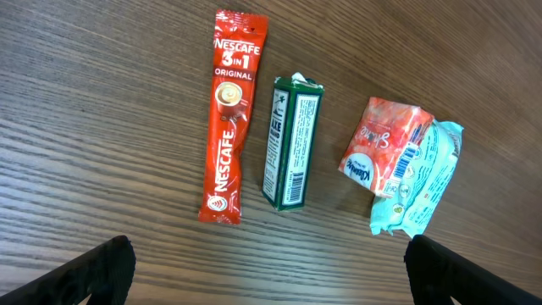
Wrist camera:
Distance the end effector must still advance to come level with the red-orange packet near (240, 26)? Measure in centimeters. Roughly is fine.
12 centimeters.
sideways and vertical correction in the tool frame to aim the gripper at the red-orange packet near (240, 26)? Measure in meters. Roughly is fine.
0.02 meters left, 0.07 meters up.
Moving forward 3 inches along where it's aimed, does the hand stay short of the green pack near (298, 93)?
Yes.
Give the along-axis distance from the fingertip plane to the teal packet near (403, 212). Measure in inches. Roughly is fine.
6 inches.
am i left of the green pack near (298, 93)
Yes.
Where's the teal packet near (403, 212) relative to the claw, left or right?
Right.
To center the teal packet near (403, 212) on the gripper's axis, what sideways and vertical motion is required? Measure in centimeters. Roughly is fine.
13 centimeters right, 9 centimeters down.
